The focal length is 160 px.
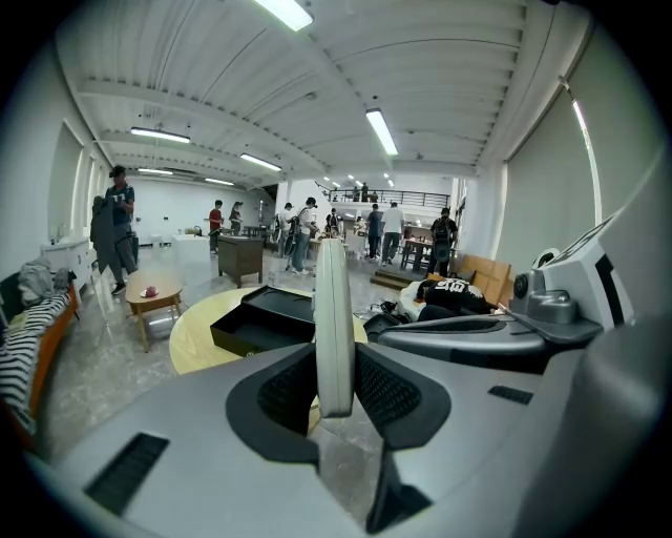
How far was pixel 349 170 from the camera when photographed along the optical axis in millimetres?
4041

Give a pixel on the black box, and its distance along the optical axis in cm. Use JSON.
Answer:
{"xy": [269, 318], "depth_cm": 42.5}

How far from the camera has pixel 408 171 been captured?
10.887ft

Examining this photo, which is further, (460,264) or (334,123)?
(460,264)

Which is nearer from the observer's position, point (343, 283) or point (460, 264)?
point (343, 283)

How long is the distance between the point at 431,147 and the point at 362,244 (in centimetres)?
315.7

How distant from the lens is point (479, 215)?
248.9cm

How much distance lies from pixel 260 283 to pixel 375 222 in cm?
353.1

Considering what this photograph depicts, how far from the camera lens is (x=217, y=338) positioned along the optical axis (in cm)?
31.7

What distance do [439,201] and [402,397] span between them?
18.024 ft

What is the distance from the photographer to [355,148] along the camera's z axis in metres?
3.109

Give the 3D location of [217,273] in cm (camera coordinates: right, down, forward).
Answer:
(-229.8, 11.3, 272.1)

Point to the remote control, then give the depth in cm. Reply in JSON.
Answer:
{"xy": [333, 316], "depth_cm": 9.4}

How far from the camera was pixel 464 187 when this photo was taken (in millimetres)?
3462

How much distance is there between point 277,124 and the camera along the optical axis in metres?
2.281

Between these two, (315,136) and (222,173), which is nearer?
(315,136)

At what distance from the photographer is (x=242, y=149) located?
3057mm

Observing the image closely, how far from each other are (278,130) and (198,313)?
361.1 cm

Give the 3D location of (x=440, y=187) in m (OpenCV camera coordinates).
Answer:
(3.162, -2.413, 3.958)
